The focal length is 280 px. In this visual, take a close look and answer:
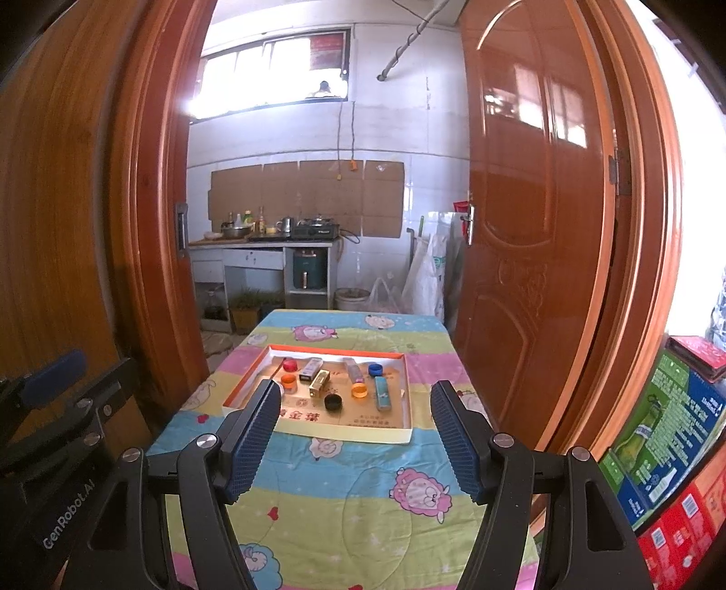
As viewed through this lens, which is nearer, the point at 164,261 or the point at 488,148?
the point at 164,261

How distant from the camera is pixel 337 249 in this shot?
83.57 inches

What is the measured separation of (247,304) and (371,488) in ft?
6.71

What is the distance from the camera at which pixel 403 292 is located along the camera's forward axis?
1.92 metres

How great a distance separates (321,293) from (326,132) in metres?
1.40

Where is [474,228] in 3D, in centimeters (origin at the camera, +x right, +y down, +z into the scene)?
(50.6, -35.7, 110.5)

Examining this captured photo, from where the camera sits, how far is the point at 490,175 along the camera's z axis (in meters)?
0.90

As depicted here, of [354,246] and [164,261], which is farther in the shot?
[354,246]

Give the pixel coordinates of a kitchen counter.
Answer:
(263, 245)

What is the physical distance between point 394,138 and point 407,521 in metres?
2.47

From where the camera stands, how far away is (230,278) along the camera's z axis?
2048 millimetres

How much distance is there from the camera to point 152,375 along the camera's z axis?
36.9 centimetres

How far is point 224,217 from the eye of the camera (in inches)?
90.65

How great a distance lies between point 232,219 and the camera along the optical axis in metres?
2.31

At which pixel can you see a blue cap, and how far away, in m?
[375,369], 0.564 m

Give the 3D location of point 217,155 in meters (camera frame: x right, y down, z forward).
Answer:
(-1.339, -1.478, 2.119)

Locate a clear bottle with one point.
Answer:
(353, 370)

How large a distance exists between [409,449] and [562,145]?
0.73 meters

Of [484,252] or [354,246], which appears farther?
[354,246]

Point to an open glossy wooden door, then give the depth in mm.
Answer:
(536, 227), 638 mm

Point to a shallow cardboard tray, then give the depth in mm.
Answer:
(342,418), 429 mm

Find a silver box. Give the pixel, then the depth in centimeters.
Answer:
[311,369], 54.3 centimeters

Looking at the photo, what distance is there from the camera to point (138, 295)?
33.2cm
